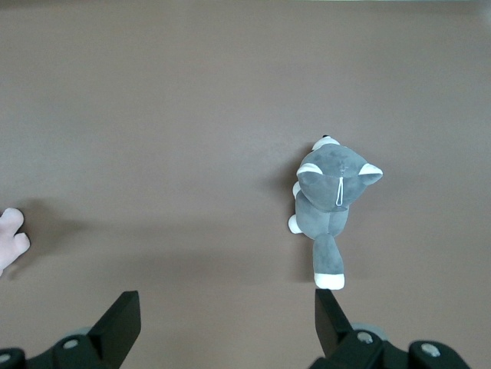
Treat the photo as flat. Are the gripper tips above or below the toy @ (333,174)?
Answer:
below
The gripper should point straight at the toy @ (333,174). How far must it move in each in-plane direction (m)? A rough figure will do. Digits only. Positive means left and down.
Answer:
(-0.15, -0.04)
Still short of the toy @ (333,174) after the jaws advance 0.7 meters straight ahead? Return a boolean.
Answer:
false
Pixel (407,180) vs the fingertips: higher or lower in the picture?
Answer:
higher
